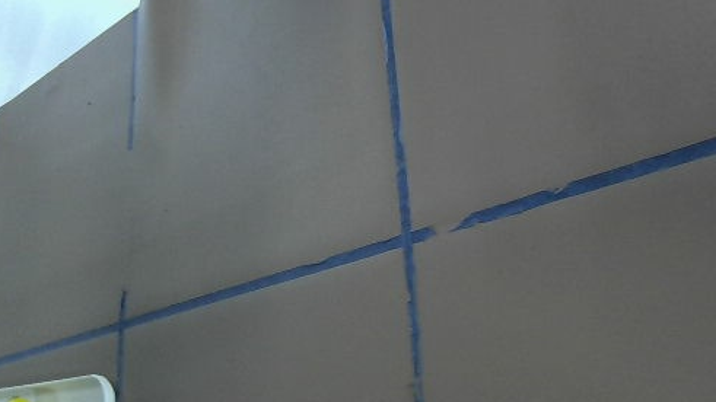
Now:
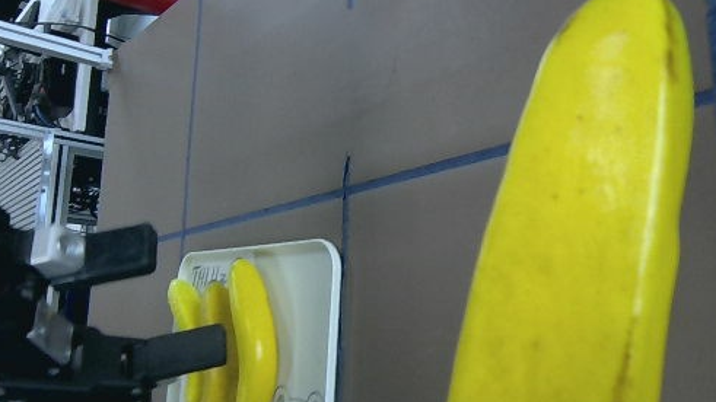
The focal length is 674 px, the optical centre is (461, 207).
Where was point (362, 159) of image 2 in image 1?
[137, 294]
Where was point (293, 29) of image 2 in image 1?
[79, 167]
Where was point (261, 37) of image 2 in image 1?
[49, 172]
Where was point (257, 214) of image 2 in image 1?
[39, 350]
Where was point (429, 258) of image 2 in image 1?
[191, 388]
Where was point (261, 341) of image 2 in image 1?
out of view
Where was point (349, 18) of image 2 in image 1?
[128, 159]
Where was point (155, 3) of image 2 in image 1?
out of view
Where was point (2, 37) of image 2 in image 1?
out of view
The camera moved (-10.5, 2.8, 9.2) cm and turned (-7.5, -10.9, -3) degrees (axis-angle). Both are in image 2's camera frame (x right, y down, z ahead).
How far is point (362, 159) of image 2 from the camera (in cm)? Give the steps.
In image 1: (137, 294)
Lens distortion: small
With the camera's turn undone = (137, 294) rotated by (7.5, 10.9, 3) degrees = (283, 190)
Shift in x = 283 - 362 = -79 px
Pixels from centre = 283 - 461 = -178 px
Depth = (focal length × move right - pixels from centre × move ahead) / shift = (674 × (-10.5) - (-178) × 9.2) / (-79) = (-7077 - (-1637.6)) / (-79) = -5439.4 / (-79) = 68.9 cm
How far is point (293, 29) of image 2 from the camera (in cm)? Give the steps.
In image 1: (79, 167)
Lens distortion: small
With the camera's turn undone = (79, 167) rotated by (7.5, 10.9, 3) degrees = (233, 69)
Shift in x = 233 - 293 = -60 px
Pixels from centre = 233 - 461 = -228 px
Depth = (focal length × move right - pixels from centre × move ahead) / shift = (674 × (-10.5) - (-228) × 9.2) / (-60) = (-7077 - (-2097.6)) / (-60) = -4979.4 / (-60) = 83.0 cm
